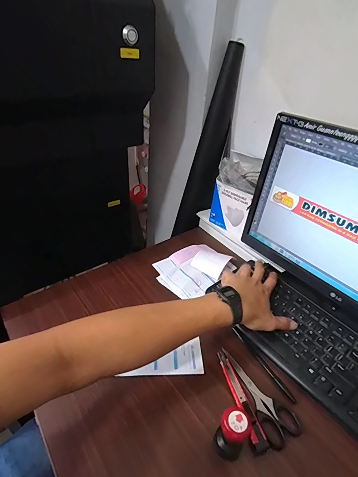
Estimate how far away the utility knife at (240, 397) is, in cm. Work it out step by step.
Edge pixels: (220, 351), (263, 453)
True size parallel to the image plane ≈ 17.0 cm
Size in pixels = √((263 − 220)² + (453 − 351)²) = 111 px
Focal length ≈ 270 px
Distance = focal length × true size / size in pixels = 270 × 17.0 / 111 = 41.4 cm
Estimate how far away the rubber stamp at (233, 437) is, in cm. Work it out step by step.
Edge pixels: (242, 410), (222, 458)
True size parallel to the image plane ≈ 6.6 cm
Size in pixels = √((242 − 222)² + (458 − 410)²) = 52 px
Distance = focal length × true size / size in pixels = 270 × 6.6 / 52 = 34.3 cm
